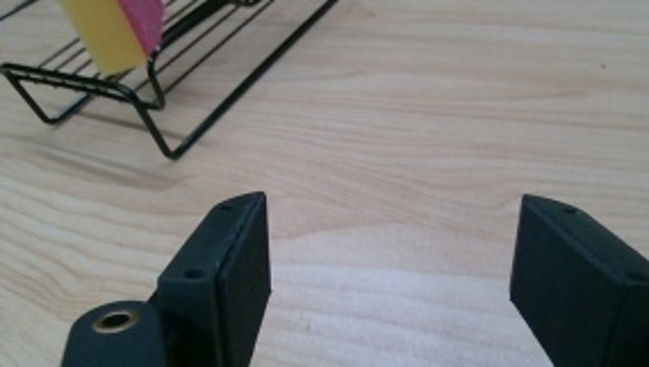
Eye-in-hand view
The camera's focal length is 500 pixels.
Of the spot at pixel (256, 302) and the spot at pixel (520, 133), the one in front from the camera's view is the spot at pixel (256, 302).
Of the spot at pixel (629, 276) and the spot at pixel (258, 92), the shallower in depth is the spot at pixel (629, 276).
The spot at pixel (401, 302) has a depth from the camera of 6.7 in.
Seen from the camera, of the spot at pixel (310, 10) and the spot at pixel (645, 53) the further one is the spot at pixel (310, 10).
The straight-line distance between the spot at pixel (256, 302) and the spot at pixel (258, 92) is 8.3 in.
